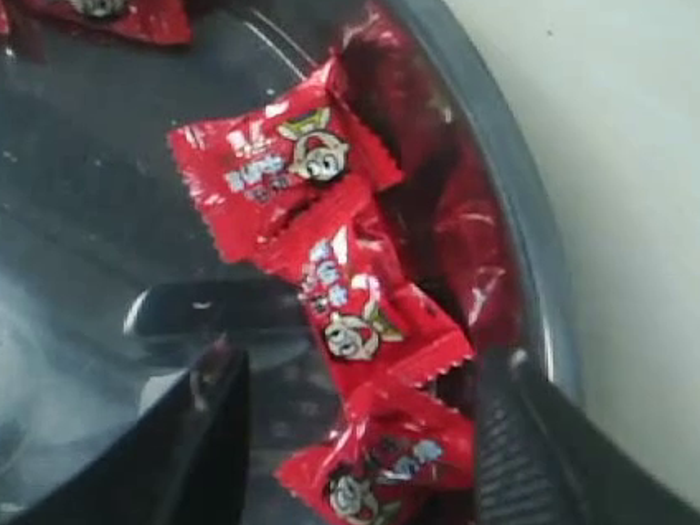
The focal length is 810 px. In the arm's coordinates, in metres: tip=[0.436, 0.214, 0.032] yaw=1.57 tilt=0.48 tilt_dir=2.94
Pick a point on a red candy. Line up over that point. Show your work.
Red candy: at (383, 472)
Spot straight below the gripper: (347, 375)
Gap right in the picture ~ 0.006 m
Gap up in the picture ~ -0.017 m
Picture right, in the arm's axes = (cos(yaw), sin(yaw)) = (cos(1.57), sin(1.57)) = (0.001, 1.000)
Picture up, in the arm's axes = (-sin(yaw), cos(yaw)) = (-1.000, 0.001)
Move = gap right * picture right + gap up * picture up = 0.006 * (0.001, 1.000) + (-0.017) * (-1.000, 0.001) = (0.017, 0.006) m
New position = tip + move = (0.436, 0.214) + (0.017, 0.006) = (0.453, 0.220) m
Length of the move = sqrt(0.017**2 + 0.006**2) = 0.018 m
Lined up before moving (within 0.02 m)? 0.018 < 0.02, so yes
